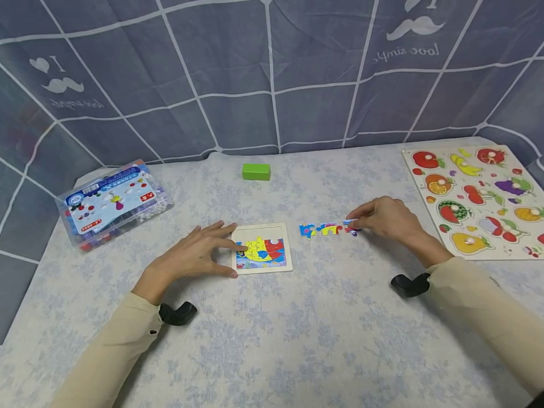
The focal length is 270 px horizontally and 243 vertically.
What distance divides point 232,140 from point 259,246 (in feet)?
0.99

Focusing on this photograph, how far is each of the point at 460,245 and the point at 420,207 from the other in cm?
9.9

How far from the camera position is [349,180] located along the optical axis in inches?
23.81

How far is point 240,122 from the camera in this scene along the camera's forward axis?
59.1 cm

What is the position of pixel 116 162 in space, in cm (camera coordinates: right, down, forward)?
(-41.1, -12.2, 67.4)

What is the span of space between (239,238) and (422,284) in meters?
0.31

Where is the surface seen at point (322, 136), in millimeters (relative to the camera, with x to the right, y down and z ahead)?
(118, -179, 645)

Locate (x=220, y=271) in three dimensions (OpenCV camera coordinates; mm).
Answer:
(-89, 129, 454)

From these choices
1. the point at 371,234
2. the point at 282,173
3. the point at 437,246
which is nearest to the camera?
the point at 437,246

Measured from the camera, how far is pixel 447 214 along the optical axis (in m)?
0.54

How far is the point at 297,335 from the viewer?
0.42 meters

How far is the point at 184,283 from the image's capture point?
0.47 meters

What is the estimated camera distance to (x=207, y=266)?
43.1 cm

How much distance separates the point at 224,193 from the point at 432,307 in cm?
43.8

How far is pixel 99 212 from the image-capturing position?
51.8 cm

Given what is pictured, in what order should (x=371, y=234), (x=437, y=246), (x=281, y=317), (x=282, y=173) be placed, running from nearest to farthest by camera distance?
1. (x=437, y=246)
2. (x=281, y=317)
3. (x=371, y=234)
4. (x=282, y=173)

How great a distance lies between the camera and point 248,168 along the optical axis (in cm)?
60.3

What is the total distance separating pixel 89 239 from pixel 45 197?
143mm

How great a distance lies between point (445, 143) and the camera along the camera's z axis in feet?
2.14

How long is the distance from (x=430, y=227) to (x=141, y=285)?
514 mm

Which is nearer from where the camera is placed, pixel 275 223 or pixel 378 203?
pixel 378 203

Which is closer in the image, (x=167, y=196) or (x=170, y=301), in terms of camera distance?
(x=170, y=301)

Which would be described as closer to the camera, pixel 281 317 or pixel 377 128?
pixel 281 317
